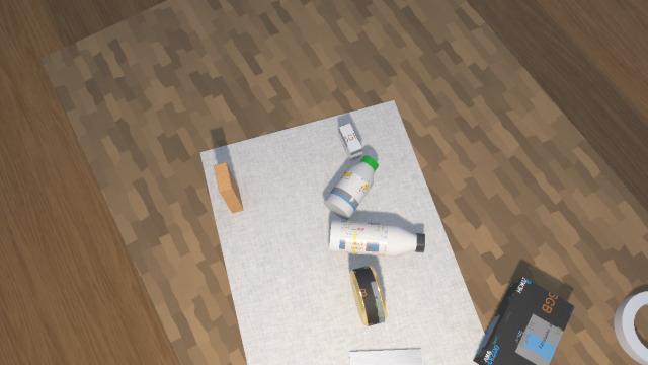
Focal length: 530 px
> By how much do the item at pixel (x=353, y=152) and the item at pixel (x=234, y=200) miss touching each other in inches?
7.6
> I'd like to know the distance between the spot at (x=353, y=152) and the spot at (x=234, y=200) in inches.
8.3
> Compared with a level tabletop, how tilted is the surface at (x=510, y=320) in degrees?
0
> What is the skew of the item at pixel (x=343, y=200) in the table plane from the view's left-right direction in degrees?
55
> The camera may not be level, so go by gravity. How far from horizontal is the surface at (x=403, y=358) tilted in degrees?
0
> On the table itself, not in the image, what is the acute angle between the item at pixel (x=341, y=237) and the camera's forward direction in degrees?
82
